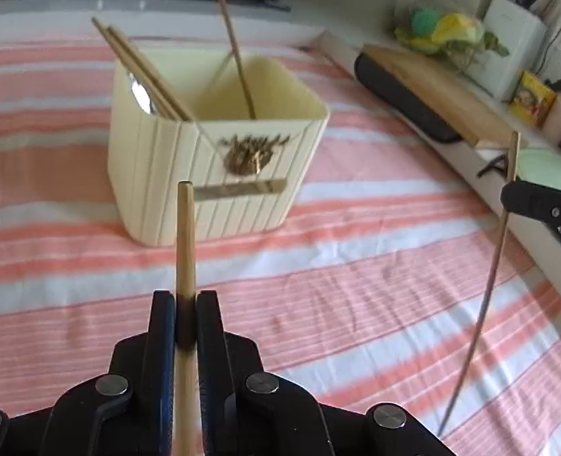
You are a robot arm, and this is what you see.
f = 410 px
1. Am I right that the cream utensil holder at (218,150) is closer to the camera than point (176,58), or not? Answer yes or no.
yes
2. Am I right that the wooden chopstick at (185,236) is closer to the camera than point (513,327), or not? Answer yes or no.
yes
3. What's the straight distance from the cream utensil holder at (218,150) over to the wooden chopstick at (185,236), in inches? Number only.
5.8
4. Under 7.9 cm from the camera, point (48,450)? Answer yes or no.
yes
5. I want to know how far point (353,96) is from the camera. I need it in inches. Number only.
28.0
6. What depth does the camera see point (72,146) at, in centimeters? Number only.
37.8
